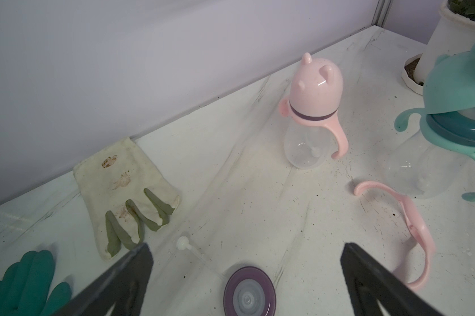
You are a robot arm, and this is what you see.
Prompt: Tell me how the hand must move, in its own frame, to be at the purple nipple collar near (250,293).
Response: right 0.1 cm, down 17.4 cm, forward 7.2 cm

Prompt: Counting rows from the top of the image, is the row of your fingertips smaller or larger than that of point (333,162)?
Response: larger

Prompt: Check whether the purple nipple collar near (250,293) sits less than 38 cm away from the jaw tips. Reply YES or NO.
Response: YES

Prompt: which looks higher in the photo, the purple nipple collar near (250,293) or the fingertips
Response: the fingertips

